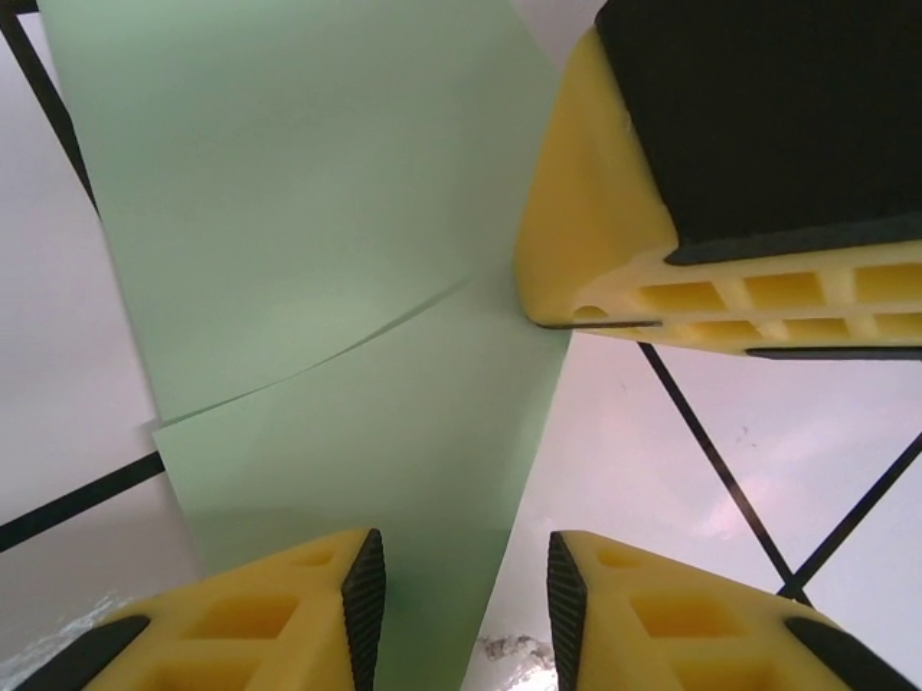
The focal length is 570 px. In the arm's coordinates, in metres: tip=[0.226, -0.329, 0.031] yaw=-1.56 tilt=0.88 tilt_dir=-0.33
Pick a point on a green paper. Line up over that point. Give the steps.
Green paper: at (405, 438)
Where the gripper would land: (423, 556)
Gap right in the picture ≈ -0.005 m
Gap up in the picture ≈ 0.023 m
Picture right, in the arm's axes = (cos(yaw), sin(yaw)) = (cos(-1.56), sin(-1.56)) = (0.011, -1.000)
Picture up, in the arm's axes = (-sin(yaw), cos(yaw)) = (1.000, 0.011)
Move = gap right × picture right + gap up × picture up = -0.005 × (0.011, -1.000) + 0.023 × (1.000, 0.011) = (0.023, 0.005) m
New position = tip + move = (0.226, -0.329) + (0.023, 0.005) = (0.249, -0.324) m
Length of the move = √(0.023² + 0.005²) = 0.024 m
Already lined up (within 0.02 m)? 0.024 ≥ 0.02, so no
